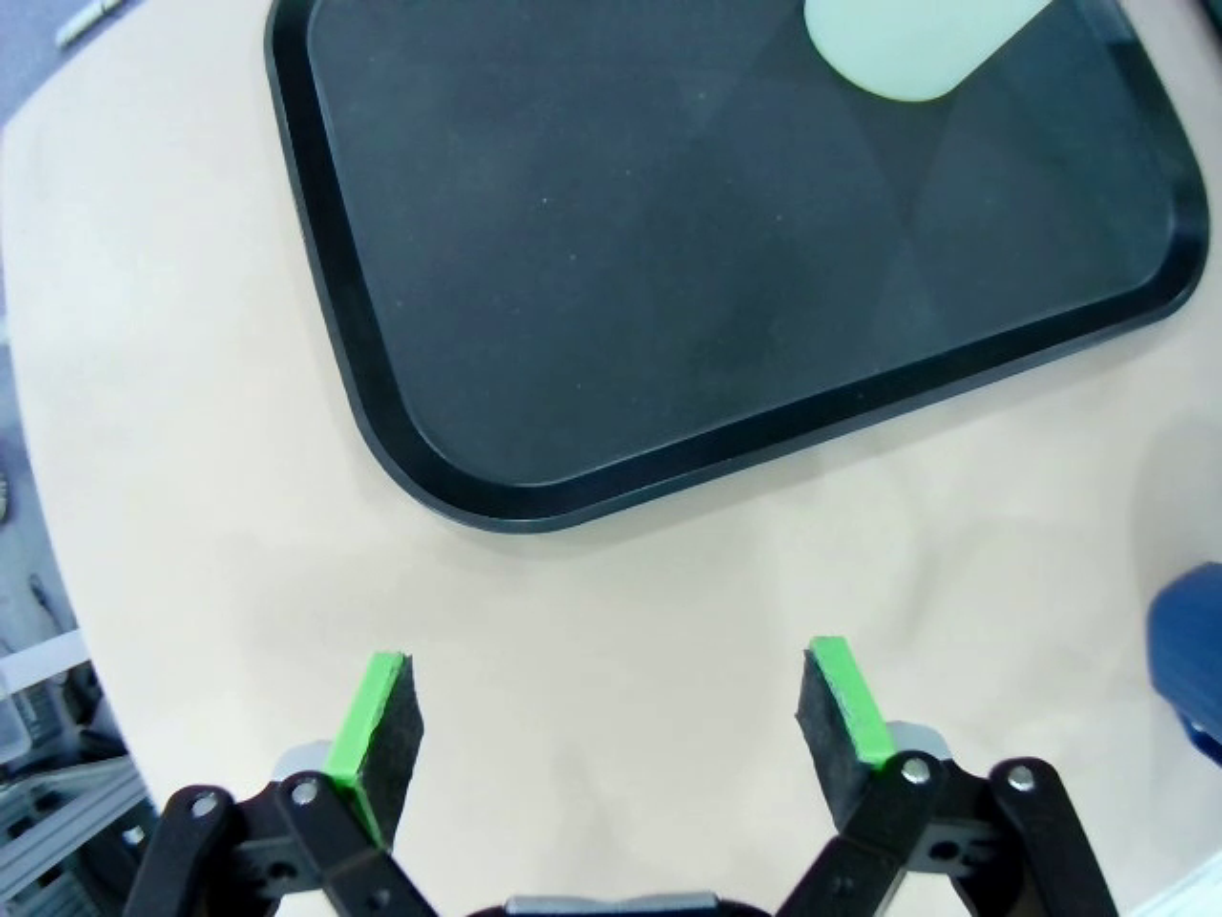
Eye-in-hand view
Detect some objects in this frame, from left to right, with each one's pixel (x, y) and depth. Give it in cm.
black tray: [575, 260], 22.1 cm
light green cup: [898, 50], 17.6 cm

